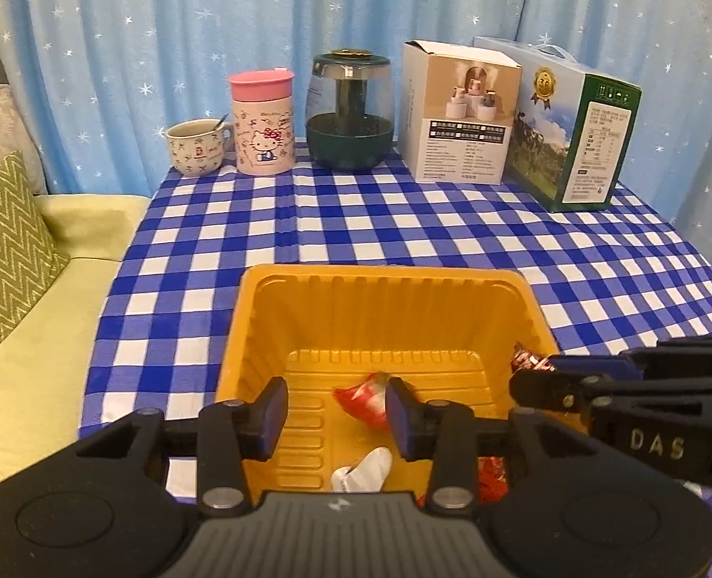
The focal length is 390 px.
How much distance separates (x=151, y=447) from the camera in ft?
0.23

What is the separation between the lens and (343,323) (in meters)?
0.29

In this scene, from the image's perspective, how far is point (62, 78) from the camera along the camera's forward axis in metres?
0.68

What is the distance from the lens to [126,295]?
0.33 m

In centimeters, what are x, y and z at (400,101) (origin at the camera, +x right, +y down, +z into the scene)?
(6.9, -28.1, 53.7)

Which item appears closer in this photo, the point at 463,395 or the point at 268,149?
the point at 463,395

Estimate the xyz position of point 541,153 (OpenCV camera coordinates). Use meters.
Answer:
(0.259, -0.188, 0.477)

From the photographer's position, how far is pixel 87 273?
83.0cm

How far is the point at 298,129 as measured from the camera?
57.6 centimetres

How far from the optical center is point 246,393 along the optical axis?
0.696ft

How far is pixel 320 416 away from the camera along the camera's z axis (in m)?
0.26

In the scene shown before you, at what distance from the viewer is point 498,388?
0.28 meters

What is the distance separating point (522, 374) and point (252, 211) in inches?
14.32

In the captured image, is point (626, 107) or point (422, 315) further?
point (626, 107)

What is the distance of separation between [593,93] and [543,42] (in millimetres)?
337

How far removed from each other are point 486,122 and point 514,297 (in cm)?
30.4

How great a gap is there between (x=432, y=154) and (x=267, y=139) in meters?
0.22

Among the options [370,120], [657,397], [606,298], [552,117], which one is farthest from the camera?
[370,120]

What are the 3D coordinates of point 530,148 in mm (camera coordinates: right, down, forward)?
(253, -201, 498)

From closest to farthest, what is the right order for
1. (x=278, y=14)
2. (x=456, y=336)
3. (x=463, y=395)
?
(x=463, y=395)
(x=456, y=336)
(x=278, y=14)

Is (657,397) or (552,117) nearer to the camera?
(657,397)

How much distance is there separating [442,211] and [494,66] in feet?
0.68

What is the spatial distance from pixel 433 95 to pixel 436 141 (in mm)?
65
